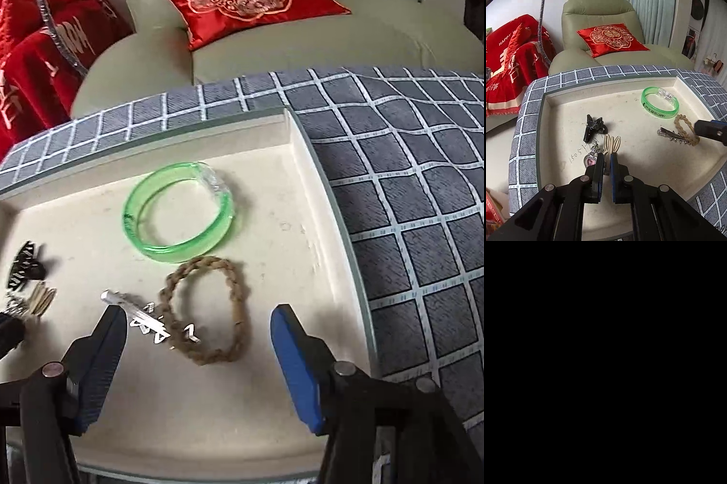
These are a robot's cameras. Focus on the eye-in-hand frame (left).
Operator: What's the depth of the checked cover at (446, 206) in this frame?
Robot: 17.1cm
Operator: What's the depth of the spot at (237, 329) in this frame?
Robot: 15.0cm
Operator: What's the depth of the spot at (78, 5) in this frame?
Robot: 73.0cm
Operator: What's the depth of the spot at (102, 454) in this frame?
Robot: 12.2cm
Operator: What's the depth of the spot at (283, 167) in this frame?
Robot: 20.6cm
